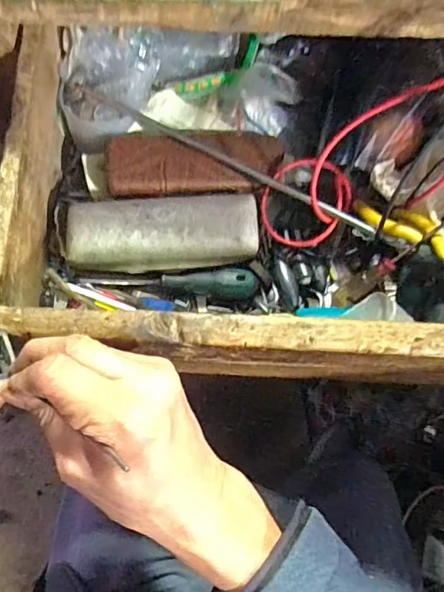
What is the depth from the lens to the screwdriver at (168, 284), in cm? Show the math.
Edge pixels: (79, 282), (259, 282)
Physical size parallel to the image plane: about 14.7 cm
Apparent size = 259 - 79 = 180 px
Focal length: about 490 px
Distance = focal length * physical size / apparent size = 490 * 14.7 / 180 = 40.0 cm
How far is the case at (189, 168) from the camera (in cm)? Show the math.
Edge pixels: (106, 165), (281, 161)
Physical size parallel to the image plane: about 14.5 cm
Apparent size = sqrt((281 - 106)^2 + (165 - 161)^2) = 175 px
Distance = focal length * physical size / apparent size = 490 * 14.5 / 175 = 40.6 cm
